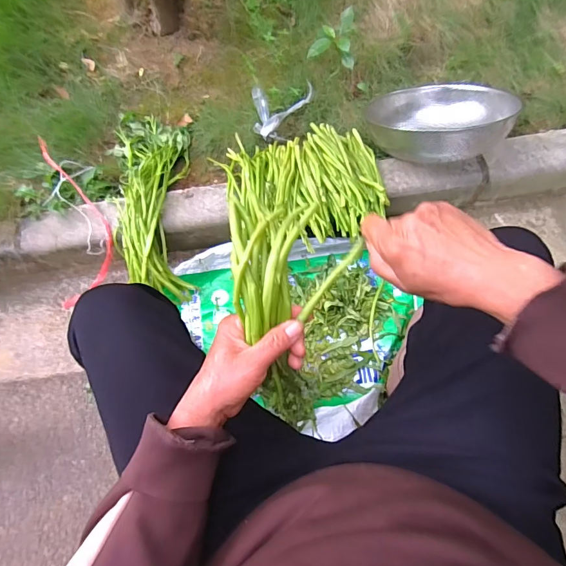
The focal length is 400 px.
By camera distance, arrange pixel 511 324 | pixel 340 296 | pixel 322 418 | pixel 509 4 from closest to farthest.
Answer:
pixel 511 324
pixel 322 418
pixel 340 296
pixel 509 4

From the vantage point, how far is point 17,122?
3.380 feet

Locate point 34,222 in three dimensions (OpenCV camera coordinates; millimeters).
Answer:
(-561, -137, 874)

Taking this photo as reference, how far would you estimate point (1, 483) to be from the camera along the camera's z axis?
0.820m

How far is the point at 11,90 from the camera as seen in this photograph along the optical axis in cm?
108.1

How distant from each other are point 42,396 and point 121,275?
1.056ft

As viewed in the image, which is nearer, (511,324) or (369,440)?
(511,324)

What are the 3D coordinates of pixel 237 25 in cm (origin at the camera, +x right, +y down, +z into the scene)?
(-13.8, -77.7, 117.5)

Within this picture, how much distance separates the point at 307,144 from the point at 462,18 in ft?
2.296

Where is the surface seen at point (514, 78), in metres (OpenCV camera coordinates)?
(0.616, -0.548, 1.072)

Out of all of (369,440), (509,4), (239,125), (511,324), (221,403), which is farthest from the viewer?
(509,4)

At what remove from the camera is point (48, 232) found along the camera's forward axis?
34.41 inches

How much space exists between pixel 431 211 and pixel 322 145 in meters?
0.590

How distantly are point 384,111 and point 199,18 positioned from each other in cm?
70.2

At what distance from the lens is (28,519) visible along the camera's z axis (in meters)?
0.791

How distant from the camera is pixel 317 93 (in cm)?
103.1

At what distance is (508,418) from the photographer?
1.251 feet

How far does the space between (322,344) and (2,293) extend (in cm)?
81.0

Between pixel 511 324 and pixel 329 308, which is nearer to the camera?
pixel 511 324

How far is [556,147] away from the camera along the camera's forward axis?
35.64 inches

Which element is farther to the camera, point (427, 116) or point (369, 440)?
point (427, 116)

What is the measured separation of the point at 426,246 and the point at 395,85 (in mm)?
921

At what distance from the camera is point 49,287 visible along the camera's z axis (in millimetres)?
958
